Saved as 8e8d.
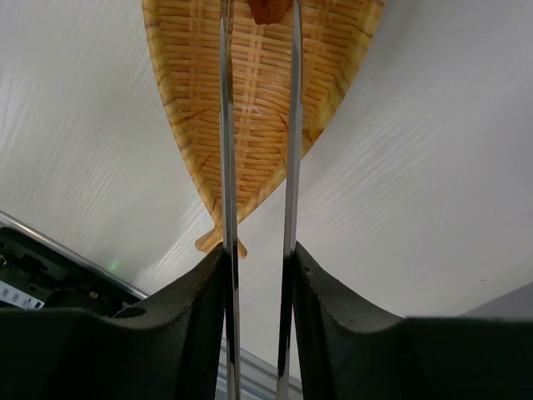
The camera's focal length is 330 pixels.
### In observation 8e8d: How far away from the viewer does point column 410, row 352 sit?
1.3 inches

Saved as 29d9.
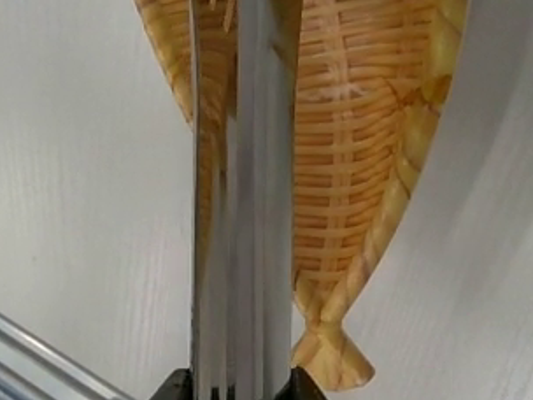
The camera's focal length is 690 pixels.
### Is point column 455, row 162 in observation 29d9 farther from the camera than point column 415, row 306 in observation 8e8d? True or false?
false

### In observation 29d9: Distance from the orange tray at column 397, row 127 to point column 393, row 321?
3.7 inches

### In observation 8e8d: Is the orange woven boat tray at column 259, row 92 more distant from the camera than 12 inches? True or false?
false

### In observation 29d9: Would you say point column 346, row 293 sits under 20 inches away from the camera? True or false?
true

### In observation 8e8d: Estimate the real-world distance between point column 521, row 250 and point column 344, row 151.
6.1 inches

